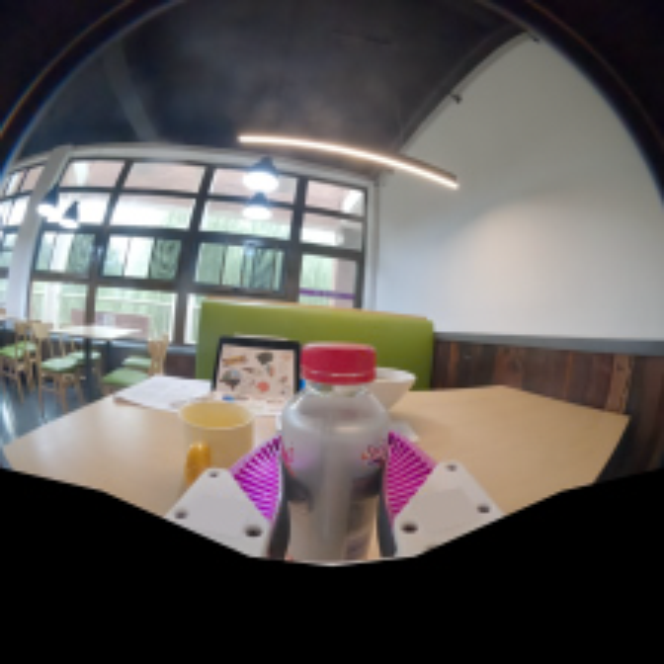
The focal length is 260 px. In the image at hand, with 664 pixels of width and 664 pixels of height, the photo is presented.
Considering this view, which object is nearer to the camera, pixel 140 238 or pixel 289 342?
pixel 289 342

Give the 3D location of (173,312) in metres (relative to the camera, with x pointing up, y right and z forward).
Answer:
(0.216, -1.942, 2.704)

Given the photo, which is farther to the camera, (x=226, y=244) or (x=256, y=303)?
(x=226, y=244)

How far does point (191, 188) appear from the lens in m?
2.635

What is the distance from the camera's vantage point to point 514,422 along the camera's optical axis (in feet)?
1.560

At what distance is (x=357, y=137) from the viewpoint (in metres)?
2.431

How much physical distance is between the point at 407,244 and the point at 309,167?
6.000 ft

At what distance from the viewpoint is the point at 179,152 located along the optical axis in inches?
90.91

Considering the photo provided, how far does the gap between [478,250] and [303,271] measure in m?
2.232

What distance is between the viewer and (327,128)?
90.67 inches

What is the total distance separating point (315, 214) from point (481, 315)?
2.620m

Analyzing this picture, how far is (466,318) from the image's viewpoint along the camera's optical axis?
1510mm

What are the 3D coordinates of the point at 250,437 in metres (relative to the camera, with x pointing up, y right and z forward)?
(-0.121, -0.094, 0.266)

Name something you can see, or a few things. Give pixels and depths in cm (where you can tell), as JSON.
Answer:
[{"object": "white bowl-like dish", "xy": [392, 386], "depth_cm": 49.0}, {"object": "clear plastic bottle", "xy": [333, 460]}, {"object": "wooden table", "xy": [505, 440], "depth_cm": 38.0}, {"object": "yellow cup", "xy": [217, 437], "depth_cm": 23.1}]

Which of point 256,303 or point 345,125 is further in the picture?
point 345,125

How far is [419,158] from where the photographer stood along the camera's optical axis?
2089 millimetres

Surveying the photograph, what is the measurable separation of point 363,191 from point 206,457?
12.769 ft

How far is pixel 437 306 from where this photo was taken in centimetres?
185.5
